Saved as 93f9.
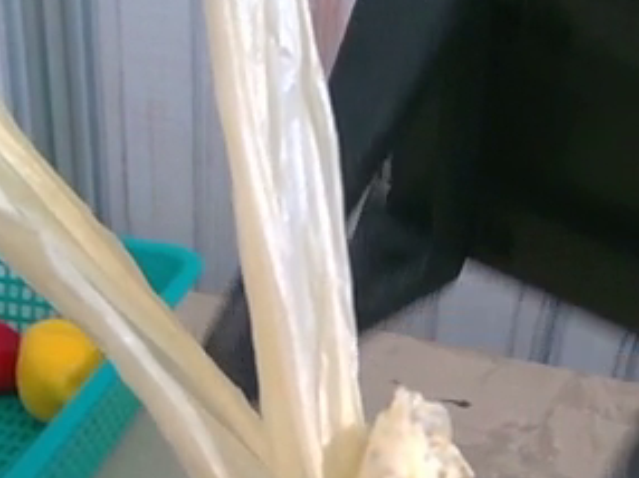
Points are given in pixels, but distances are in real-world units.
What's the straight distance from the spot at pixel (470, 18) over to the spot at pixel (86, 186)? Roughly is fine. 756 mm
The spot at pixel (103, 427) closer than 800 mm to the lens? yes
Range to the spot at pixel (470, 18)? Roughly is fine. 144 mm
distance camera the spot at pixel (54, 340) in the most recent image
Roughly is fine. 580 mm
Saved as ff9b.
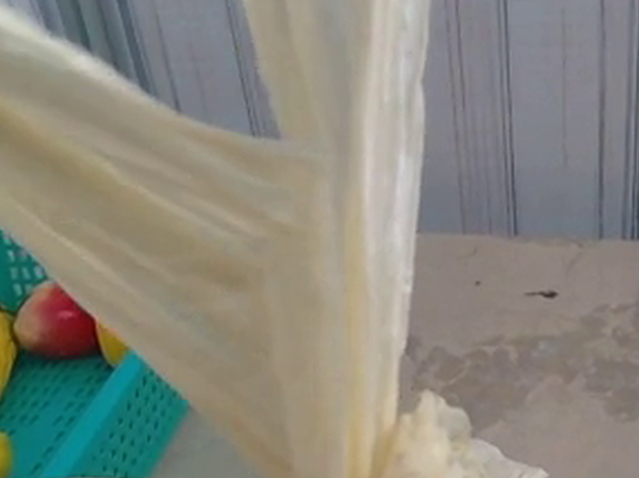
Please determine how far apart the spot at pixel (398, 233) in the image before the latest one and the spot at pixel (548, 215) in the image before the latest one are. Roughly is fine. 29 mm
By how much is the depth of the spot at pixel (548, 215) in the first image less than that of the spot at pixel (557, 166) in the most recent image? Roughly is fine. 573 mm
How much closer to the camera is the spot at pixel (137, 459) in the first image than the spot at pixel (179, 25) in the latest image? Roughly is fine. 230 mm
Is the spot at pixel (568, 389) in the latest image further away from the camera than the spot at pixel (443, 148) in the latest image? no
